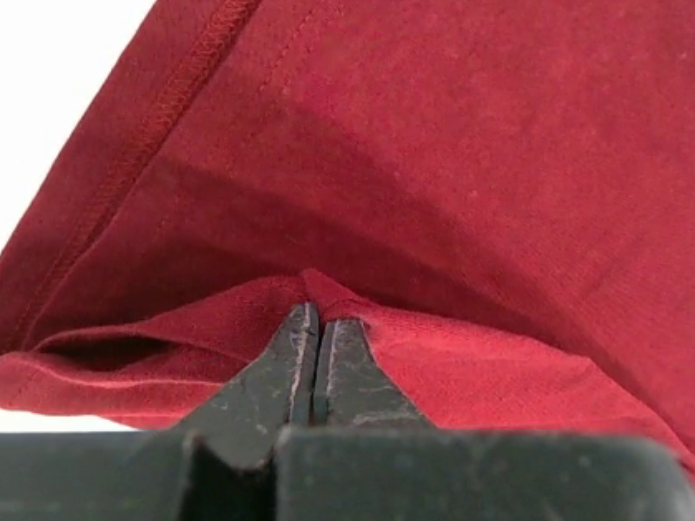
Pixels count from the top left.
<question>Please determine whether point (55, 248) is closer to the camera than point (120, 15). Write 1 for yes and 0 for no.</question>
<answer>0</answer>
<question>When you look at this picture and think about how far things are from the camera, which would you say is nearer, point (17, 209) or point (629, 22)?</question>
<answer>point (17, 209)</answer>
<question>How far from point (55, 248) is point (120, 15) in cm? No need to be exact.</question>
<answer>7</answer>
